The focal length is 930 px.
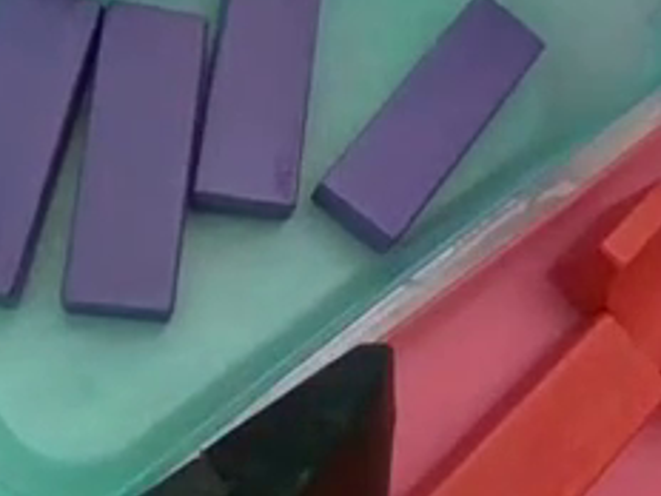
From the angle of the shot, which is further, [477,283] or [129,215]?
[477,283]

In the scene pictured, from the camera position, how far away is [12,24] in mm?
222

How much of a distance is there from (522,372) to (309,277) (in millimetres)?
62

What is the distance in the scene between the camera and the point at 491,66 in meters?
0.248

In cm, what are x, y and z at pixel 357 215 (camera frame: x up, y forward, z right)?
(0.8, 23.4, 0.7)

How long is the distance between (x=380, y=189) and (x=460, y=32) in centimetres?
5.2

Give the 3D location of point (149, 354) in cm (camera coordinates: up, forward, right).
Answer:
(-2.6, 22.9, -4.3)

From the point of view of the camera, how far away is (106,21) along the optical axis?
8.91 inches

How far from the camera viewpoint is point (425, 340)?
0.240 m

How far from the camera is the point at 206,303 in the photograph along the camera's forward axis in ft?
0.769

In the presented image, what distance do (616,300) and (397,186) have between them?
0.067 meters

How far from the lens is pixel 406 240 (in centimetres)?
24.7

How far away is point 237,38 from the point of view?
0.233 meters

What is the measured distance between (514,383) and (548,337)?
0.054ft

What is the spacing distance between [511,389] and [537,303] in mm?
25

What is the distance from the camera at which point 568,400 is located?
0.228 m

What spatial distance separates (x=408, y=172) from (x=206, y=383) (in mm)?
72

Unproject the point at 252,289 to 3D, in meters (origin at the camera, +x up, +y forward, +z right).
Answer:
(-0.010, 0.238, -0.019)

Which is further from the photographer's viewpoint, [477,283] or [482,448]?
[477,283]

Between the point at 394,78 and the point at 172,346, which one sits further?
the point at 394,78

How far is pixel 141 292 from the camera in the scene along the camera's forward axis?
21.6 cm
